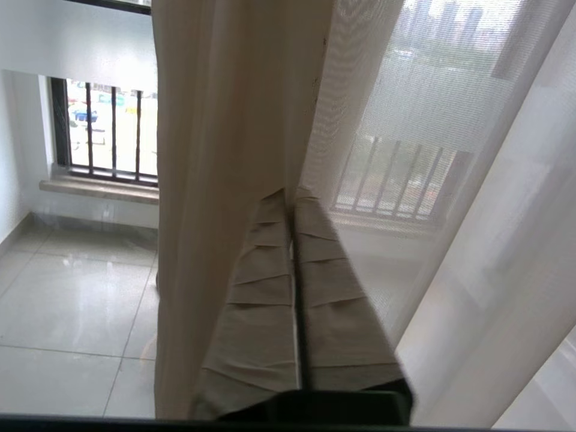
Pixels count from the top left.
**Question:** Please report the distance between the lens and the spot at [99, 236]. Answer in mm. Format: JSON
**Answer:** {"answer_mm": 2045}

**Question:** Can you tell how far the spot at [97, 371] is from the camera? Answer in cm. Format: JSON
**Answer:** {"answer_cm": 137.9}

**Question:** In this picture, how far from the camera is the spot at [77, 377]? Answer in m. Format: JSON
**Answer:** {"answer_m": 1.341}

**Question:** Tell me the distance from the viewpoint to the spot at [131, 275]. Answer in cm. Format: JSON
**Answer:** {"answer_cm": 185.2}

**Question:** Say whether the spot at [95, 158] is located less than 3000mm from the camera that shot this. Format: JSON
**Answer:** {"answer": true}

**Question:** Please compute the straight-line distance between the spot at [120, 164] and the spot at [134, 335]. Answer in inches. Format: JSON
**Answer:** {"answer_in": 37.6}

